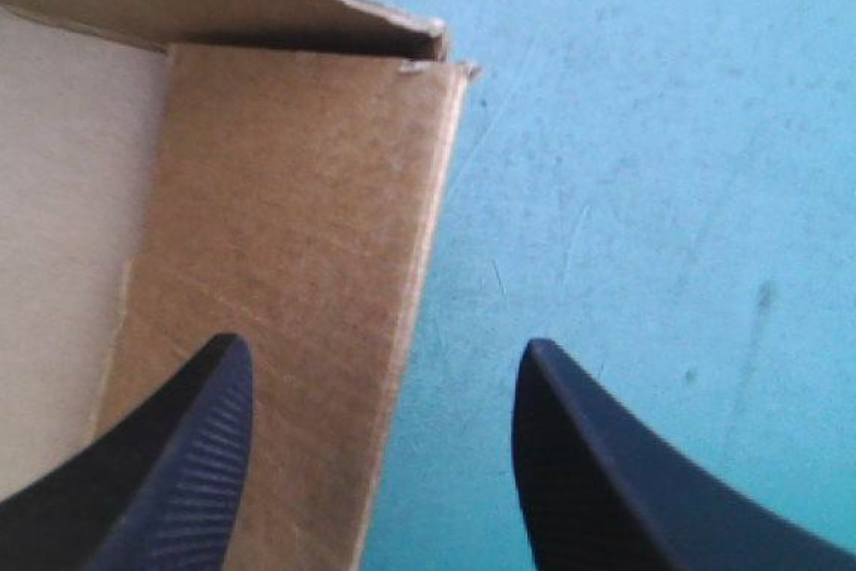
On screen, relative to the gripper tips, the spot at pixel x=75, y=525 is lower.
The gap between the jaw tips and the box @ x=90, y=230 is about 136 mm.
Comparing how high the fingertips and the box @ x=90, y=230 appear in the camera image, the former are lower.
